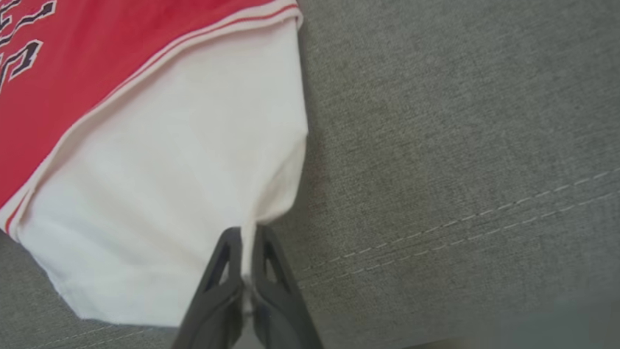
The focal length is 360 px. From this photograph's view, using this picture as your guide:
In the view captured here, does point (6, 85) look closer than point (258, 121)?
No

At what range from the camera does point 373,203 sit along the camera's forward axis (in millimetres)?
138

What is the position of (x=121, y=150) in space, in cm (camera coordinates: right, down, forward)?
(-7.4, -1.0, 13.5)

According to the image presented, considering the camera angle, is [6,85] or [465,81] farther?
[6,85]

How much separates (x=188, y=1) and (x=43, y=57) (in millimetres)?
76

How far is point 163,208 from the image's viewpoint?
0.13 m

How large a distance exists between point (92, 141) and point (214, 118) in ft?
0.18

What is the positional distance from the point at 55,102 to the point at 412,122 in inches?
5.75

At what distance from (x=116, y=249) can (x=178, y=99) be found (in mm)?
62

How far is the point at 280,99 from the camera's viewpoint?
13.0 centimetres

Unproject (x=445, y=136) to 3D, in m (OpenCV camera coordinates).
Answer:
(0.047, -0.013, 0.135)

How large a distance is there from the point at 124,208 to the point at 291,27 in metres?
0.09

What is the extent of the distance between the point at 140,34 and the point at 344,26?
0.08 metres

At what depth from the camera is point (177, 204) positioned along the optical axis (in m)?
0.13

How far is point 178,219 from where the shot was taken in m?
0.13

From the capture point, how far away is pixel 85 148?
0.450 ft

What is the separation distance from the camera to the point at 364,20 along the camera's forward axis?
13.9cm

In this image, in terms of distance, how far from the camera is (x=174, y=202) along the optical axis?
0.414 ft

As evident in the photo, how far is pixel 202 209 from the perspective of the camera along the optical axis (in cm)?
12.7

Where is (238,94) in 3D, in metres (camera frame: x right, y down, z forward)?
(-0.026, -0.029, 0.132)
